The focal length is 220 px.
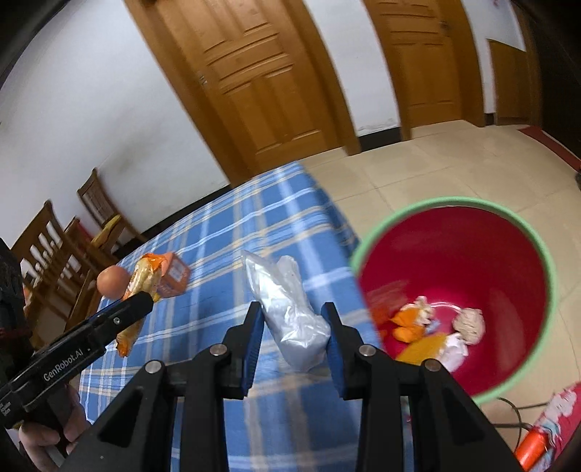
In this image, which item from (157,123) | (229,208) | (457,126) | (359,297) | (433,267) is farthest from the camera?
(457,126)

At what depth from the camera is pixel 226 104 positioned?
1.317 m

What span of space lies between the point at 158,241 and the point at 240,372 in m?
0.443

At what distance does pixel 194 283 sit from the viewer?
27.9 centimetres

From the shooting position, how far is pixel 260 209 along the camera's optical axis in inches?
12.84

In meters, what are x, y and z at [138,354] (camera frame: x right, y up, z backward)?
(-0.211, -0.141, -0.233)

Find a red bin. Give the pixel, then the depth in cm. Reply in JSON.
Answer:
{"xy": [468, 254], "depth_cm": 25.6}

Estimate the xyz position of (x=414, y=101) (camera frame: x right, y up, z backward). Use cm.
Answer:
(99.9, 122.5, -129.1)

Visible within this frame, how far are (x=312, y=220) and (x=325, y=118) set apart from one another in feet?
5.067

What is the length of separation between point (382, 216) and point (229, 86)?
53.45 inches

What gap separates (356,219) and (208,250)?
0.864 meters

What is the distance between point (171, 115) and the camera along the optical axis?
44.10 inches

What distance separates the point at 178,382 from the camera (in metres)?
0.062

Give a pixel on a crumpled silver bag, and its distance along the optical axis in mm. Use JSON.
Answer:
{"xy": [287, 312], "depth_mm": 111}

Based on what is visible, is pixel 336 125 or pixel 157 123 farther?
pixel 336 125

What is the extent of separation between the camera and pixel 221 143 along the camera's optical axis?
4.566 ft

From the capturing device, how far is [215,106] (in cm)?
131.5

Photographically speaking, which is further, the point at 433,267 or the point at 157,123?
the point at 157,123

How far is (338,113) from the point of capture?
1.233 metres
